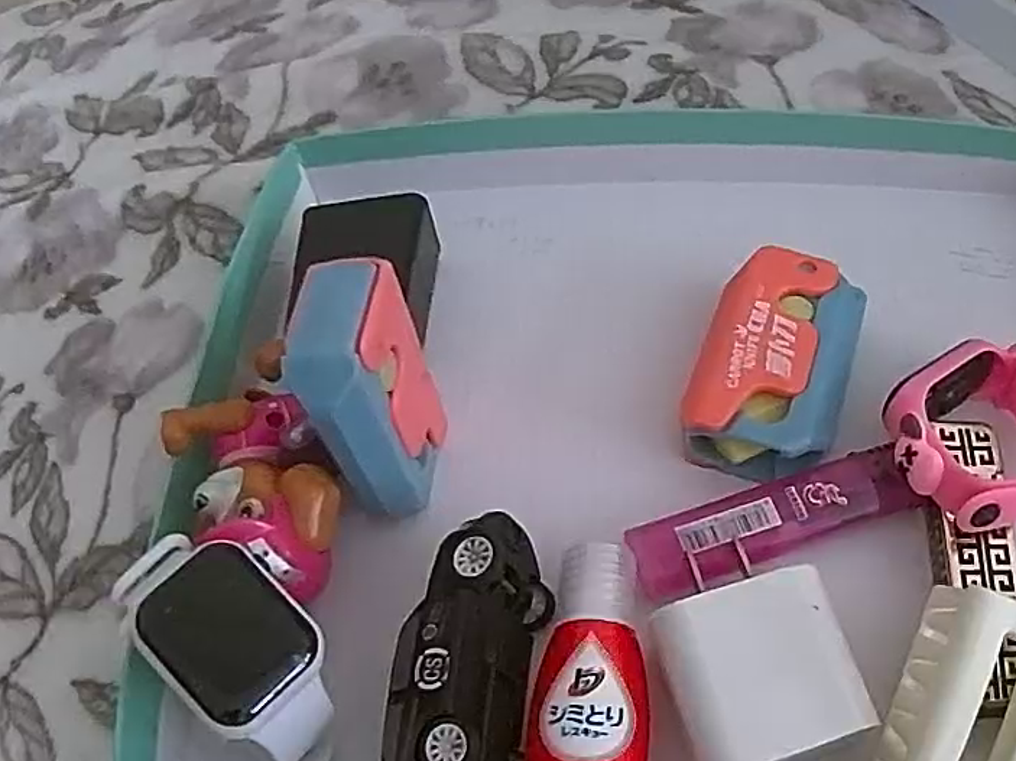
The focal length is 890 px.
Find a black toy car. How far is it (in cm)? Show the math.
Pixel: (460, 676)
Opposite edges: (394, 656), (529, 679)
Size in the image = √((529 - 394)² + (679 - 656)²) = 137 px
Actual size ≈ 3.2 cm
Depth = focal length × actual size / size in the image = 890 × 3.2 / 137 = 20.8 cm
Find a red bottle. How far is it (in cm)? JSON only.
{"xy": [590, 705], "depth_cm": 19.7}
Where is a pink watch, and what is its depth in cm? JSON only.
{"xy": [987, 438], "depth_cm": 23.2}
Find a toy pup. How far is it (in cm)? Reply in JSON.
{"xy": [265, 496], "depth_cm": 21.1}
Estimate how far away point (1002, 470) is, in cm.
22.7
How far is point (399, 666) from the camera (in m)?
0.199
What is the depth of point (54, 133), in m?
0.350
